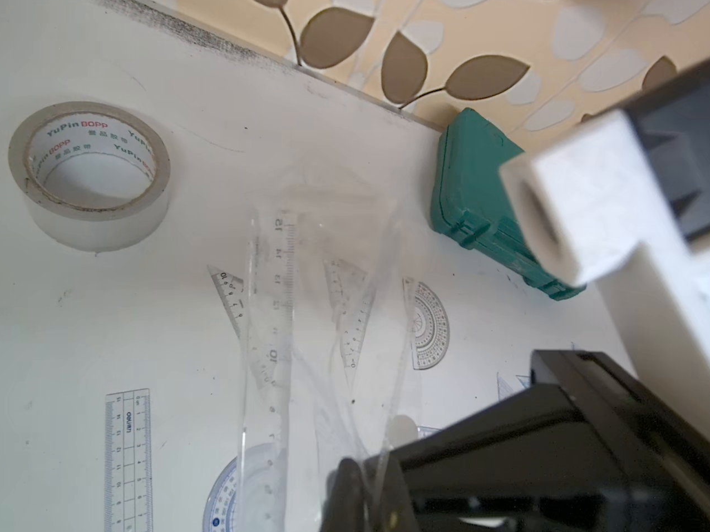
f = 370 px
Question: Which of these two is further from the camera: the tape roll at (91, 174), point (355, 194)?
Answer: point (355, 194)

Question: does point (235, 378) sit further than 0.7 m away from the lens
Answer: nope

